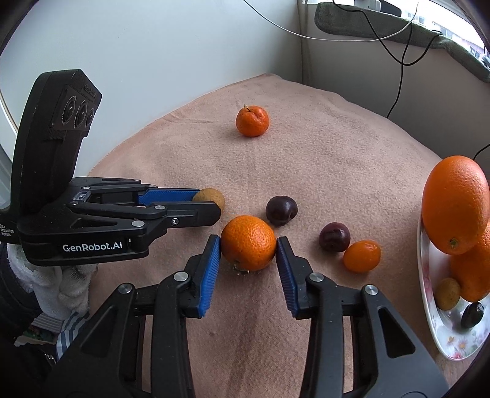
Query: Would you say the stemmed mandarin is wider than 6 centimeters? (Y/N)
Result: N
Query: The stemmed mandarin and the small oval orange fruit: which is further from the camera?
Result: The stemmed mandarin
